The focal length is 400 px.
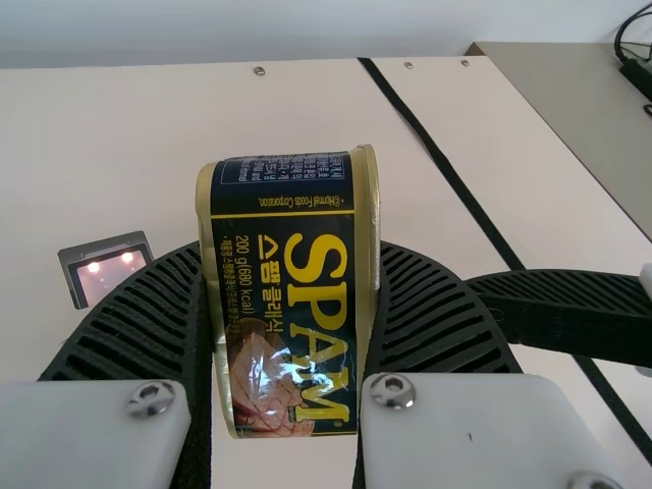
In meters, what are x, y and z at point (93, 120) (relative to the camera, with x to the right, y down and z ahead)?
(-0.213, -0.107, 0.359)

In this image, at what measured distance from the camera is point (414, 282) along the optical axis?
4.27 inches

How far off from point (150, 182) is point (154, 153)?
35 mm

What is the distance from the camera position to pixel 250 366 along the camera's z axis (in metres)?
0.11

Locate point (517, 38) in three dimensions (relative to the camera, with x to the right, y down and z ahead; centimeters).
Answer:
(38.9, -40.8, 80.2)

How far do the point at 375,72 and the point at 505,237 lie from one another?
288mm

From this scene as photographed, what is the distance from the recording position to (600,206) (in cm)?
58.9

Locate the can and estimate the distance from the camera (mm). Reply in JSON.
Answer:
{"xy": [290, 295], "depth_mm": 110}

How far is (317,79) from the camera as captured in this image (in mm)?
506

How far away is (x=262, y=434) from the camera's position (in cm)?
12.0

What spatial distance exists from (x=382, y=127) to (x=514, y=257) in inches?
8.83

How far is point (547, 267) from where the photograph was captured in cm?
47.4

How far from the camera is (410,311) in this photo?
98 millimetres

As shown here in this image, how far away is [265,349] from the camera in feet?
0.37

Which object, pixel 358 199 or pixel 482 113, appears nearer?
pixel 358 199

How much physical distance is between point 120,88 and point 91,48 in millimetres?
80

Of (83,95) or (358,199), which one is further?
(83,95)

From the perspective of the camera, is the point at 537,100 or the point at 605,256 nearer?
the point at 605,256
